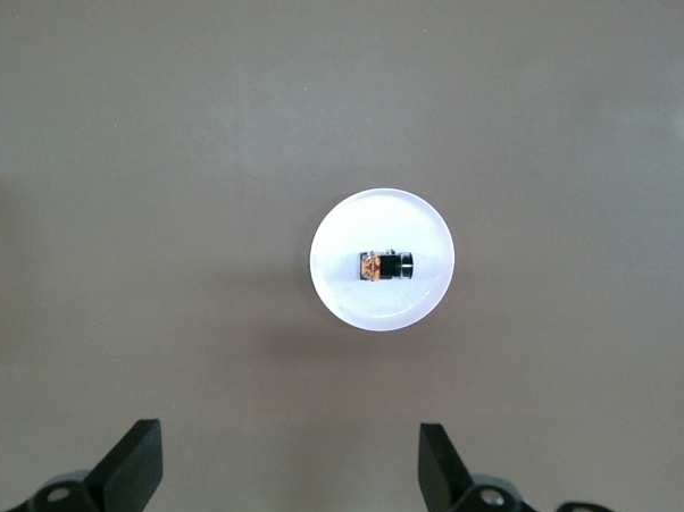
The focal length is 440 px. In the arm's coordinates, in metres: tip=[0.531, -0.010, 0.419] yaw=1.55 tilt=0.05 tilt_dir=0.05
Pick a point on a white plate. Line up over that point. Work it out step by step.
White plate: pixel (377, 220)
Where the gripper would land: (310, 270)
Error right in the picture: about 0.088 m
Error up in the picture: about 0.061 m
Picture right, in the arm's axes = (cos(yaw), sin(yaw)) = (cos(1.55), sin(1.55)) = (0.021, 1.000)
Picture up, in the arm's axes = (-sin(yaw), cos(yaw)) = (-1.000, 0.021)
Move = error right * picture right + error up * picture up = 0.088 * (0.021, 1.000) + 0.061 * (-1.000, 0.021) = (-0.059, 0.089) m
Goal = tip + move = (0.531, -0.010) + (-0.059, 0.089) = (0.472, 0.079) m
Distance to move = sqrt((-0.059)^2 + 0.089^2) = 0.107 m
Lined up before the move (within 0.02 m)? 0.107 >= 0.02, so no
